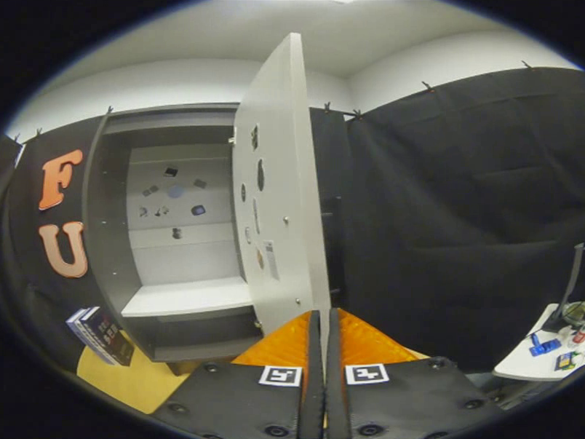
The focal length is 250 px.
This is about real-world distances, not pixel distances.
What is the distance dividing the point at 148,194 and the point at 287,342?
768 mm

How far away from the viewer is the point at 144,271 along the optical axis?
0.677 m

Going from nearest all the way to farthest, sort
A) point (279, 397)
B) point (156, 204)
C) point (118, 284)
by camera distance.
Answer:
point (279, 397) < point (118, 284) < point (156, 204)

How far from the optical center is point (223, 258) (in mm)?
812

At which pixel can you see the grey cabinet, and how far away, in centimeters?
(108,200), 50.4 centimeters

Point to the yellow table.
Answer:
(129, 382)

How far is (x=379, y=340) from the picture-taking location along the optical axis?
3.98 inches

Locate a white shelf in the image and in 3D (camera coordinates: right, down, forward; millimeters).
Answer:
[186,298], at (-293, 215, 592)

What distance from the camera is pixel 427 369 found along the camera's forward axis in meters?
0.064

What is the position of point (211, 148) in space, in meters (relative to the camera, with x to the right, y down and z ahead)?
(-0.284, -0.242, 0.791)

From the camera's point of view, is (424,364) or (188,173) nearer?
(424,364)

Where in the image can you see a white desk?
[525,368]

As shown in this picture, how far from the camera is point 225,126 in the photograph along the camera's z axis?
652 mm

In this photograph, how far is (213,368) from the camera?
0.251 feet

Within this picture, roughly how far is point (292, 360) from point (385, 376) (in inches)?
1.58

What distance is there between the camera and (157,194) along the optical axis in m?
0.706

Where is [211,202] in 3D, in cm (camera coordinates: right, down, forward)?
(-27.3, -5.5, 79.4)

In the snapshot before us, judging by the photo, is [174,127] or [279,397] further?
[174,127]

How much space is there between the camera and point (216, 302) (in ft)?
1.895

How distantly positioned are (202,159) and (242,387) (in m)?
0.810

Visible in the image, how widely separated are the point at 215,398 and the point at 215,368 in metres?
0.019
